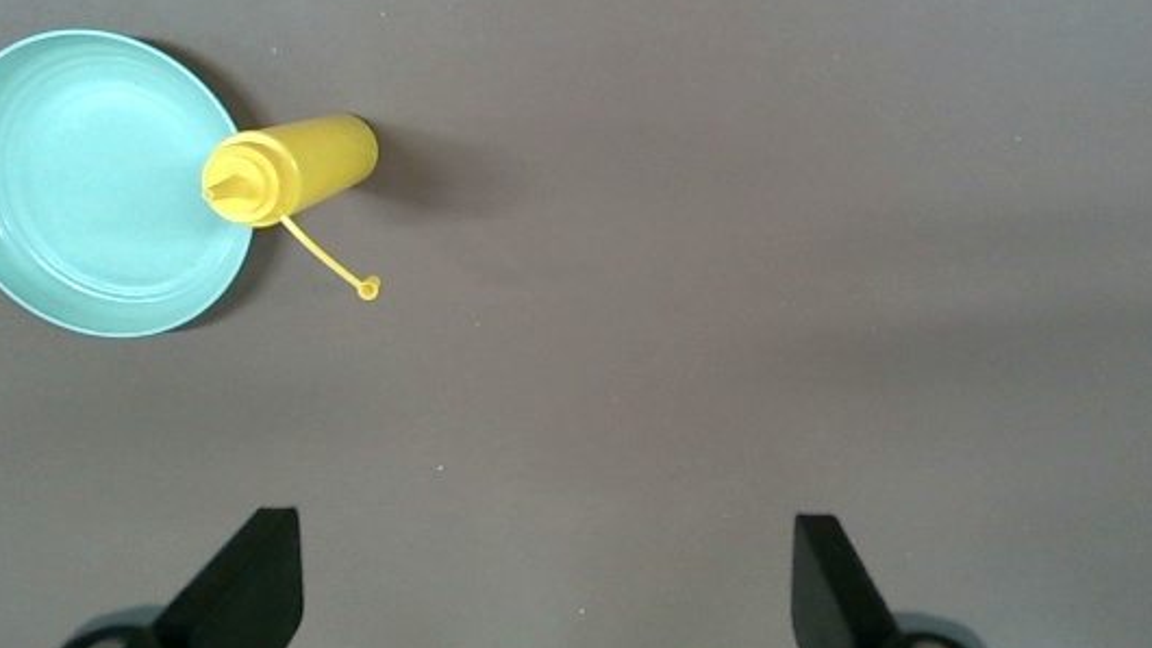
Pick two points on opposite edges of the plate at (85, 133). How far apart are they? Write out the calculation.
Real size: about 19.7 cm
Edges: (72, 31), (116, 336)
Size in the image = sqrt((116 - 72)^2 + (336 - 31)^2) = 308 px
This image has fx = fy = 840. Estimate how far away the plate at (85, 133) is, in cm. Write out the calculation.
Distance from the camera = focal length * real size / size in the image = 840 * 19.7 / 308 = 53.7 cm
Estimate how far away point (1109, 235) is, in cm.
54.5
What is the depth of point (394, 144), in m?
0.543
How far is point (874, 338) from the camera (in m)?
0.564
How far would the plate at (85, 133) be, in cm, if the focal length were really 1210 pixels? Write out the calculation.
Distance from the camera = focal length * real size / size in the image = 1210 * 19.7 / 308 = 77.4 cm
